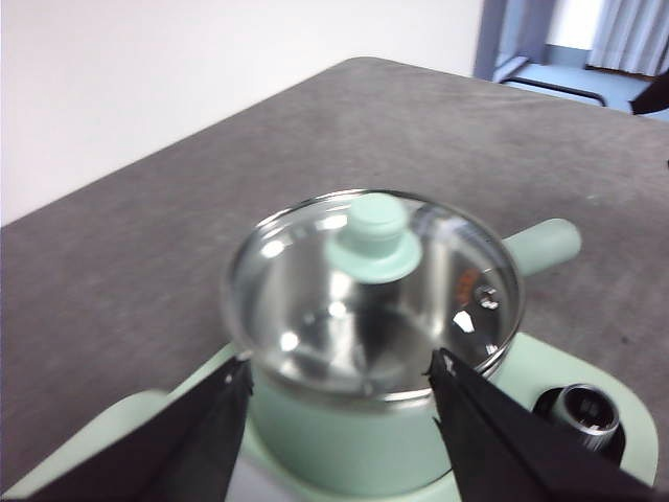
My fingers vs the mint-green knob near (374, 250): how far apart, left to right (centimeters)?
1.6 to the right
Estimate how much forward motion is left before the fingertips draw level with the mint-green knob near (374, 250). Report lengths in centimeters. Just the number.
10.5
